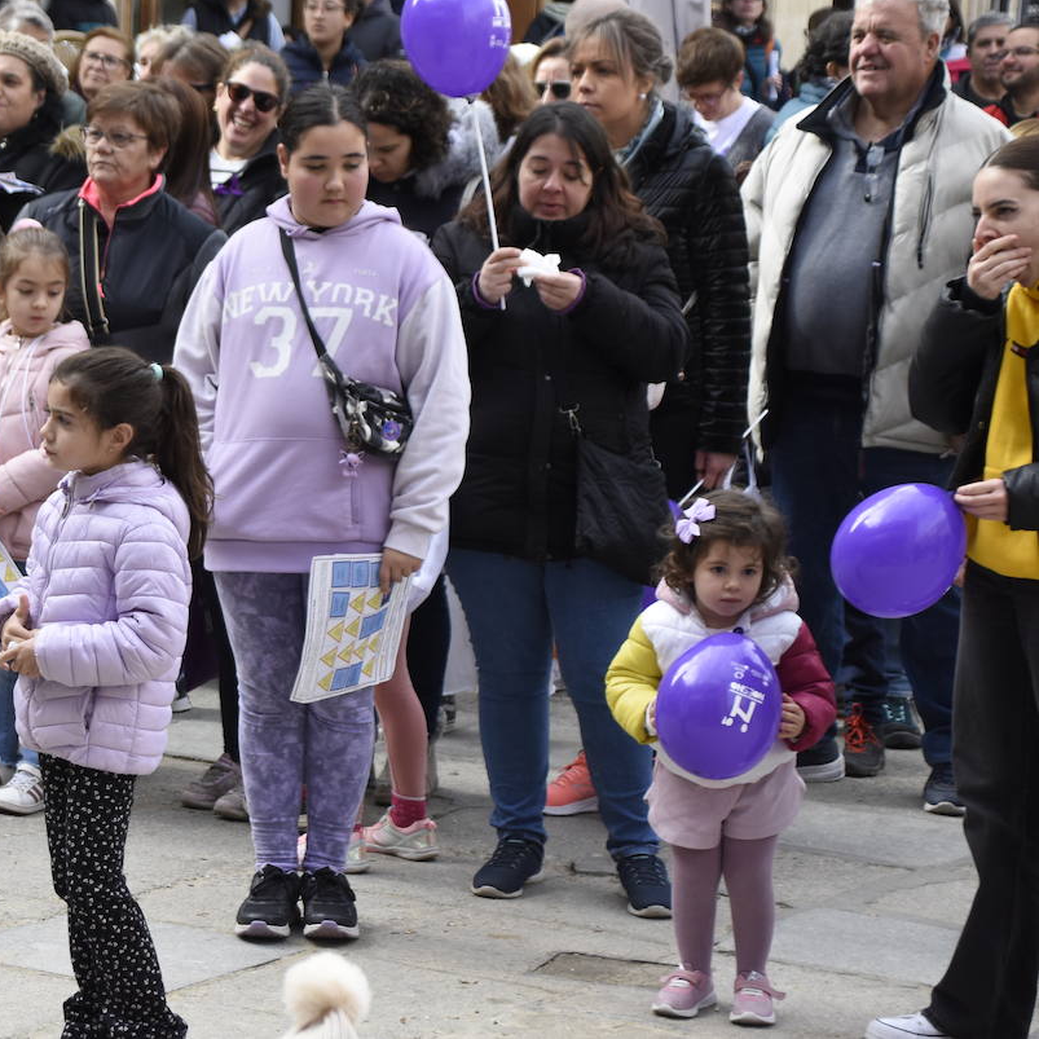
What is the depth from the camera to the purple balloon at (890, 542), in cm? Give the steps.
Edges: (830, 550), (966, 550)
Physical size across the view ≈ 26.4 cm
Size in pixels = 966 - 830 = 136 px
Focal length ≈ 4460 px
Depth = focal length × physical size / size in pixels = 4460 × 26.4 / 136 = 865.8 cm
